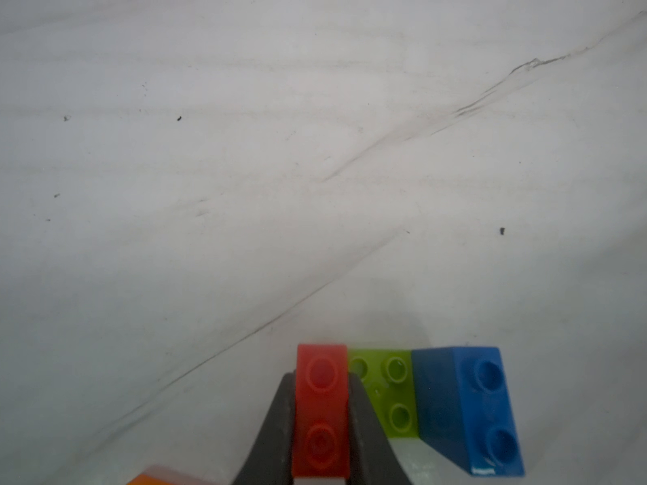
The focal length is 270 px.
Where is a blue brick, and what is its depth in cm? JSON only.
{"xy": [463, 403], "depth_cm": 7.8}
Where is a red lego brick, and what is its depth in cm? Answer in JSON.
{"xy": [320, 441], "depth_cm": 6.7}
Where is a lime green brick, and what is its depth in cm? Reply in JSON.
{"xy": [382, 367], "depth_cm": 10.5}
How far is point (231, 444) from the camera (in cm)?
11.2
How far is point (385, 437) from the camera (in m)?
0.063
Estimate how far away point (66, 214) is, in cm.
14.3
